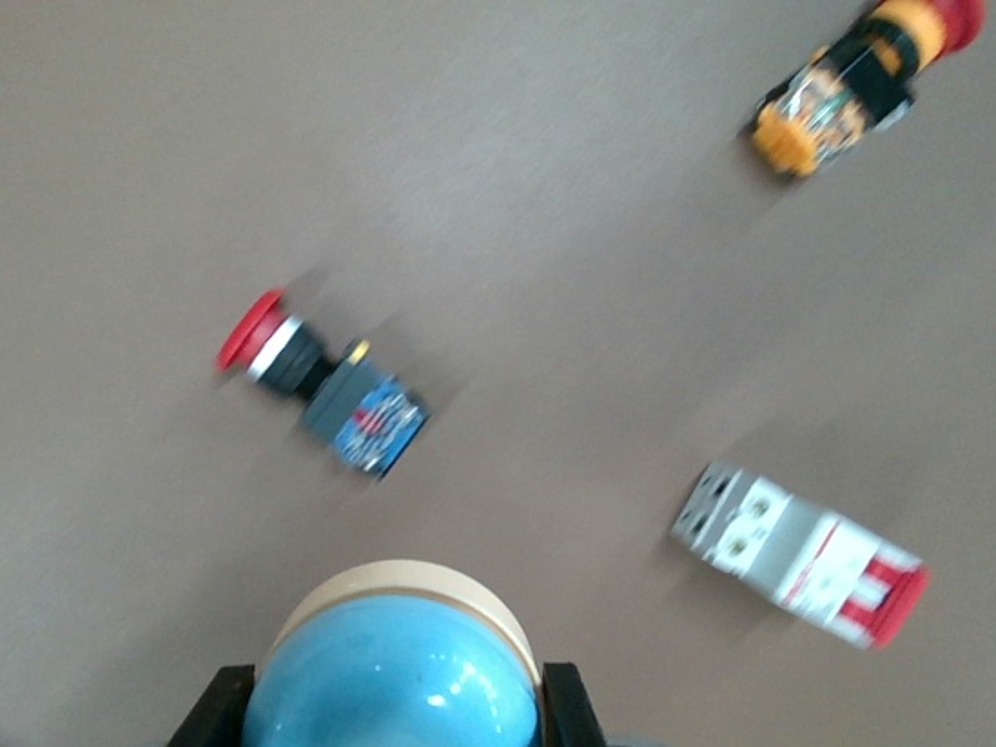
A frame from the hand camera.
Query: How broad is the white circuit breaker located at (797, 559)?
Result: roughly 4.0 cm
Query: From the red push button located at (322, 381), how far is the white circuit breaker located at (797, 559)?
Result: roughly 18.7 cm
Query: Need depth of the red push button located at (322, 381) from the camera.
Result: Close to 26.8 cm.
